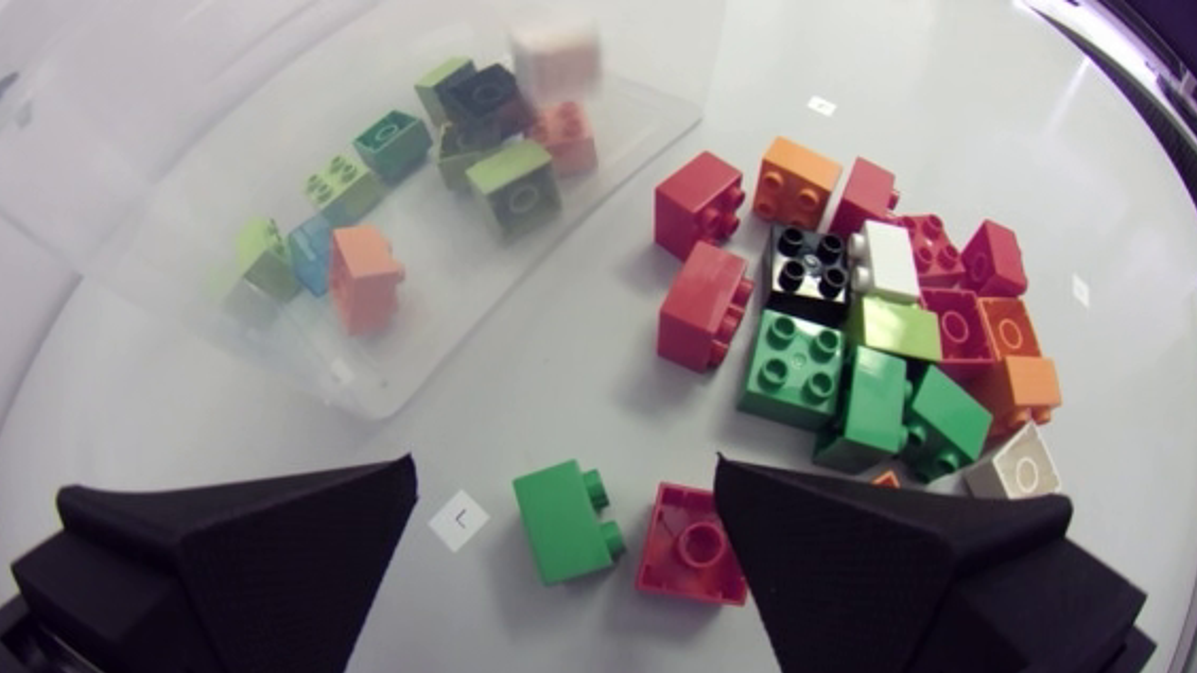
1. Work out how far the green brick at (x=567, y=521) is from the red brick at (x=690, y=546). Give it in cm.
~3.8 cm
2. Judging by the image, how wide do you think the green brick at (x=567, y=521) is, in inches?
It's about 0.8 in across.
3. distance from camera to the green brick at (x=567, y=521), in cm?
I'd estimate 12.3 cm.
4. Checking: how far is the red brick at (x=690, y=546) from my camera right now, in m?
0.127 m, roughly.
